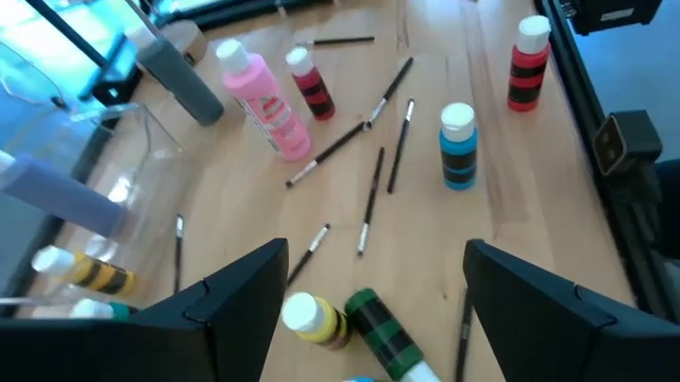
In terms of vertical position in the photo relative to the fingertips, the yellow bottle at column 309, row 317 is further down.
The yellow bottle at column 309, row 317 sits 15.3 cm from the gripper's fingertips.
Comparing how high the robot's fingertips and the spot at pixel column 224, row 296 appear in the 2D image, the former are higher.
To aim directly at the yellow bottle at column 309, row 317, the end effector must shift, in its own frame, down.
